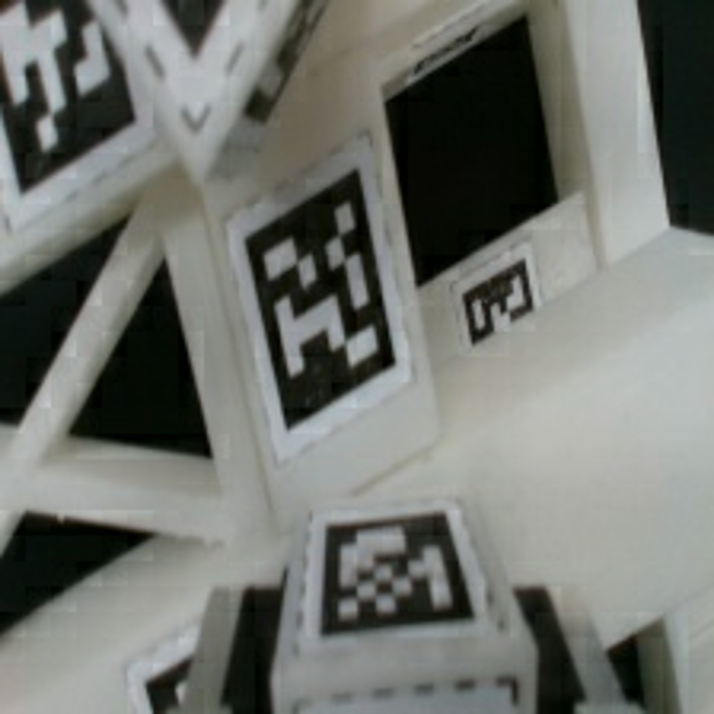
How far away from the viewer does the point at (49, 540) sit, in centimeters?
about 19 cm

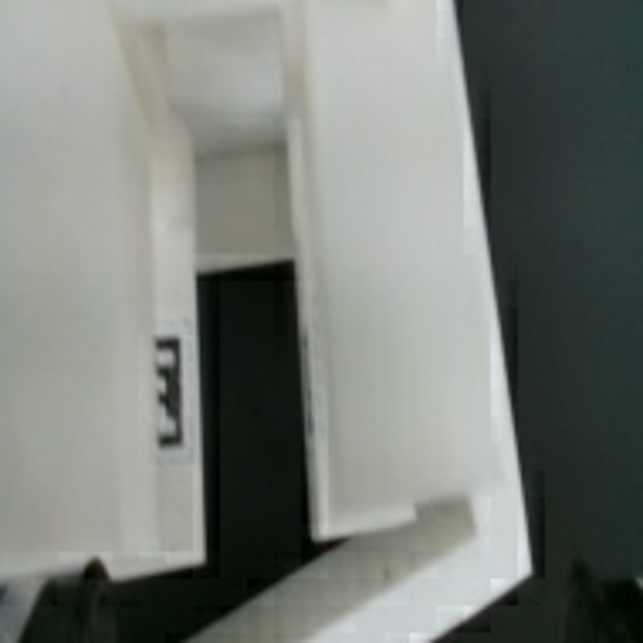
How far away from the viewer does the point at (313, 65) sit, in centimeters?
about 12 cm

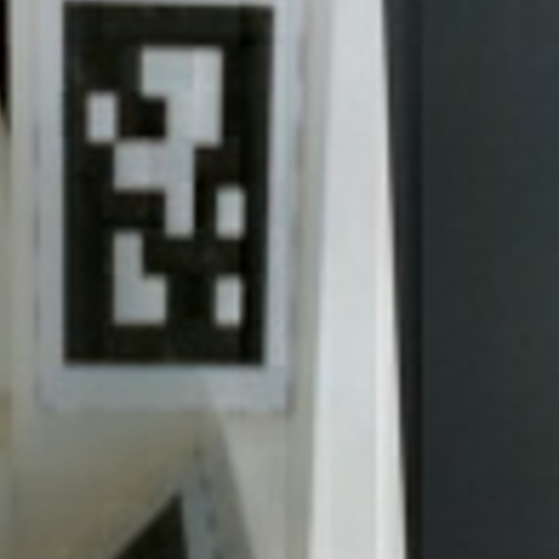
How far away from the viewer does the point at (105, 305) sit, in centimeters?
about 9 cm

